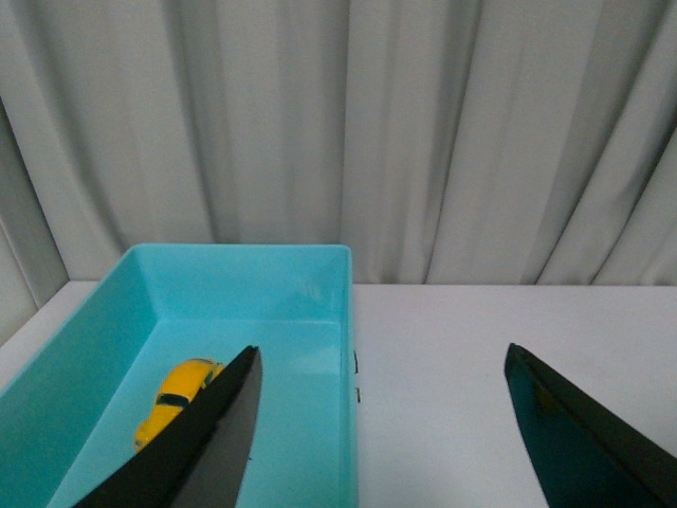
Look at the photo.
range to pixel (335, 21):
0.40 m
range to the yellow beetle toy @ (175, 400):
0.35 m
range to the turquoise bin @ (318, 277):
0.48 m
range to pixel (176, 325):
0.50 m
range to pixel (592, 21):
0.39 m
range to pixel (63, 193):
0.49 m
